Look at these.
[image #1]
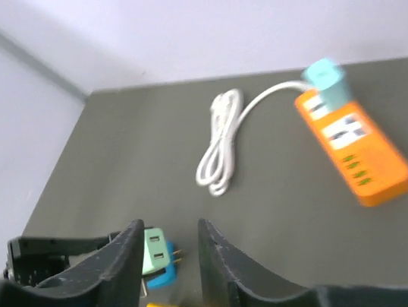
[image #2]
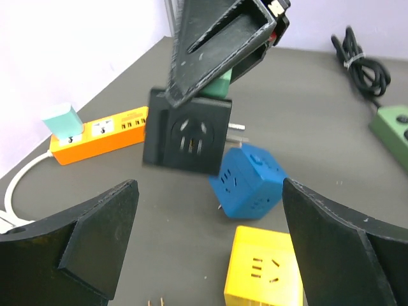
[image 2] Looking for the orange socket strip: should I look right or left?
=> Left.
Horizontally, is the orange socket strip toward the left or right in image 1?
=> Right.
